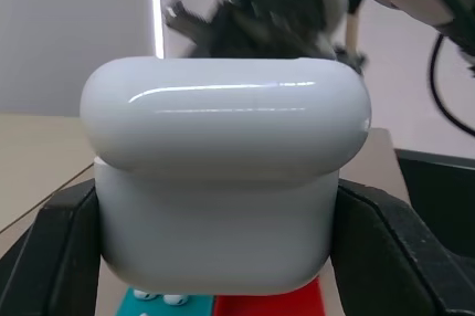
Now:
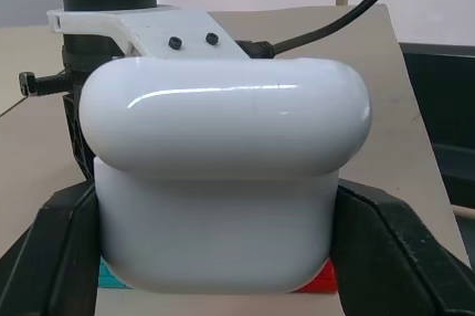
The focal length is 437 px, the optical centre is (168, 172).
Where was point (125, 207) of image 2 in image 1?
moved
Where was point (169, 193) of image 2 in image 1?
moved
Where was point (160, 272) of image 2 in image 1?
moved
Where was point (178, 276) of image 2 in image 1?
moved
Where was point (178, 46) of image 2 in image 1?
hidden
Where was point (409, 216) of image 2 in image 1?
on the gripper
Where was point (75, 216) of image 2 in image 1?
on the gripper
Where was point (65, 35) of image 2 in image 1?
hidden
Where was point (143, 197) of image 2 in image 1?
moved
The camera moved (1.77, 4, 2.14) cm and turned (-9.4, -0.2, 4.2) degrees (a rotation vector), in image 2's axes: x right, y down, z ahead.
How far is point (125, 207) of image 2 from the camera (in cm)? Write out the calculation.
In image 1: it moved, so can't triangulate
Depth by eye ~ 8.6 cm
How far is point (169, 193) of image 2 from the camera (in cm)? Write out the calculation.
In image 1: it moved, so can't triangulate
Depth by eye ~ 8.4 cm
